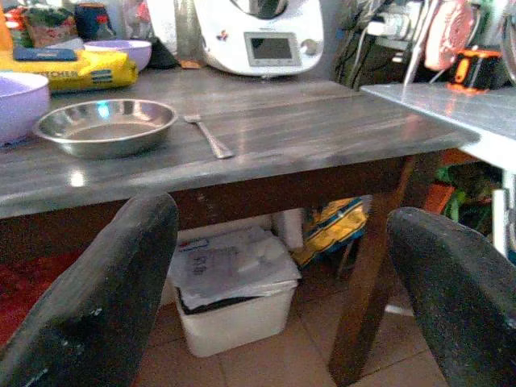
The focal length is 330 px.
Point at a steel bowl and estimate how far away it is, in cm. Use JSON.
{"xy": [110, 128], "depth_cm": 42.0}
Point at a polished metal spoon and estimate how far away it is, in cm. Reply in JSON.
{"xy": [221, 151], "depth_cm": 38.4}
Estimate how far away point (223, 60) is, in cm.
68.5
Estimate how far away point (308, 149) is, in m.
0.40
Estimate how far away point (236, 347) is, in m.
0.93
